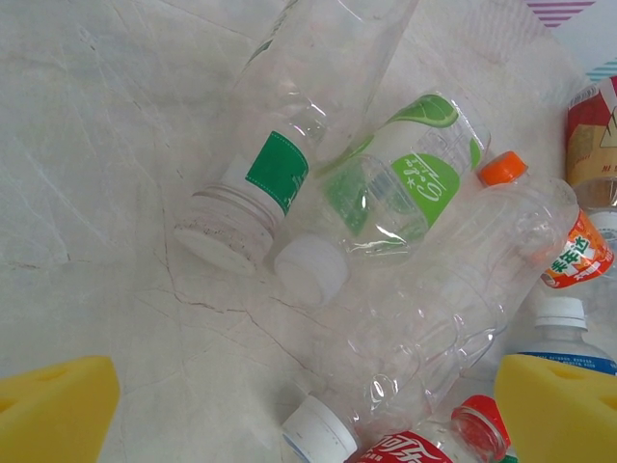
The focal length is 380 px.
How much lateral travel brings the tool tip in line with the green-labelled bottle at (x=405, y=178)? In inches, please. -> I'd say 2.0 inches to the right.
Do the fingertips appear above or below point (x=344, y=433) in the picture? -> In the picture, the fingertips are above point (x=344, y=433).
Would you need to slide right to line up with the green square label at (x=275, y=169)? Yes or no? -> no
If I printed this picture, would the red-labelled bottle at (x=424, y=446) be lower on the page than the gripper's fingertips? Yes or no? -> Yes.
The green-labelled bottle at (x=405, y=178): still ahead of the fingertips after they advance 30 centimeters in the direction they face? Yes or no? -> no
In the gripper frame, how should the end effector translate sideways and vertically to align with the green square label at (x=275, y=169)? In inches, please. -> Shift 0.5 inches to the left and 1.0 inches up.
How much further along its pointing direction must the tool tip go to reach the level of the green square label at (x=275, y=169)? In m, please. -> 0.088 meters in the pointing direction.
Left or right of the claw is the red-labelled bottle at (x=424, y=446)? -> Right, as far as I can tell.
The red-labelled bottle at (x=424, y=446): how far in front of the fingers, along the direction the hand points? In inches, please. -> 1.8 inches from the fingertips.
